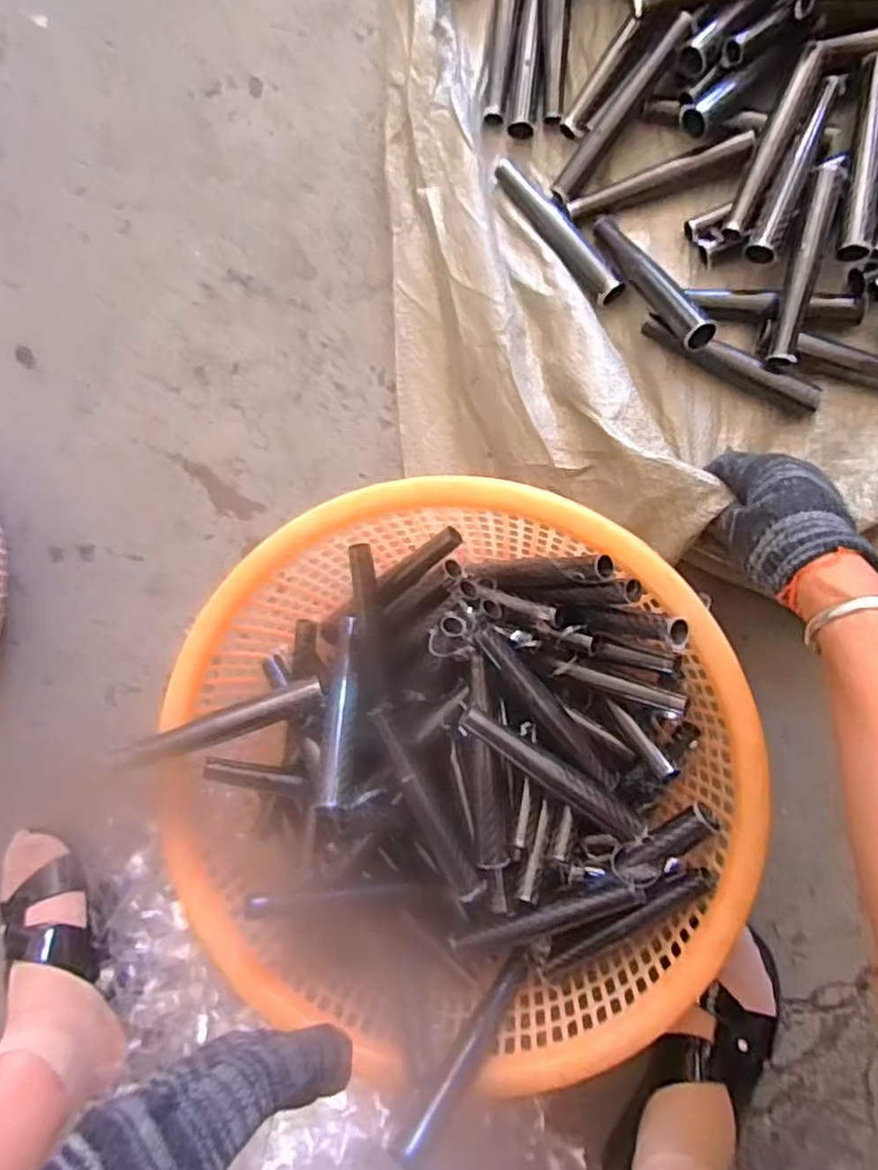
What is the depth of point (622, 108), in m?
0.534
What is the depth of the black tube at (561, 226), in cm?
55.8
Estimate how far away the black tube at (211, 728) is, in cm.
48.3
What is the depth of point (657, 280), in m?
0.513
